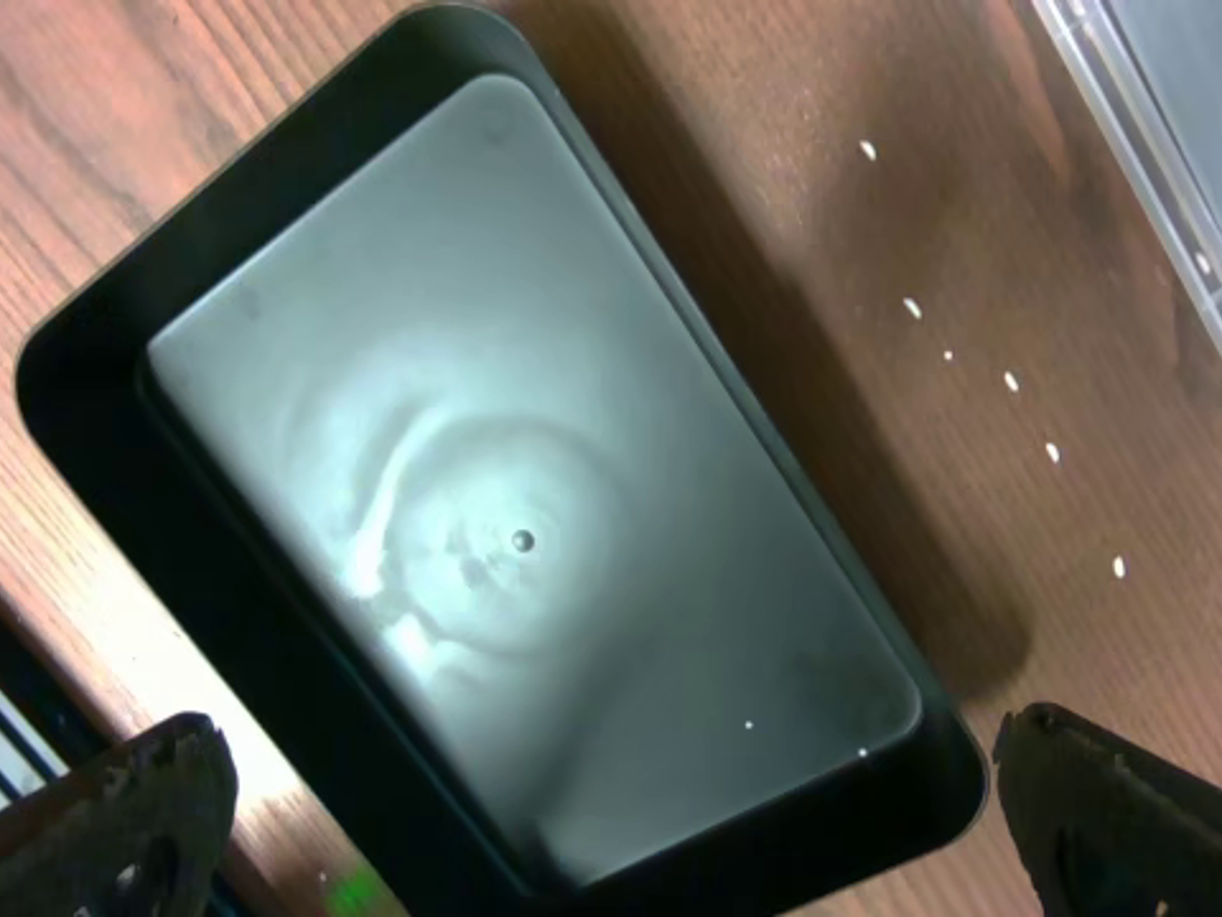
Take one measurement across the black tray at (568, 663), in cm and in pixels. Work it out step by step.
Physical size ≈ 18.7 cm
Edge pixels: (248, 703), (742, 385)
Size in the image = sqrt((742 - 248)^2 + (703 - 385)^2) = 588 px
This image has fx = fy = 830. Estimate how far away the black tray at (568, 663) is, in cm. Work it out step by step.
Distance = focal length * physical size / size in the image = 830 * 18.7 / 588 = 26.4 cm
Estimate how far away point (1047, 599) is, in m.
0.258
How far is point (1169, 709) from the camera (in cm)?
26.1
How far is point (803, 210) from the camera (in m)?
0.239
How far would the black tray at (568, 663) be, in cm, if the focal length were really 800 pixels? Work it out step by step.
Distance = focal length * physical size / size in the image = 800 * 18.7 / 588 = 25.4 cm
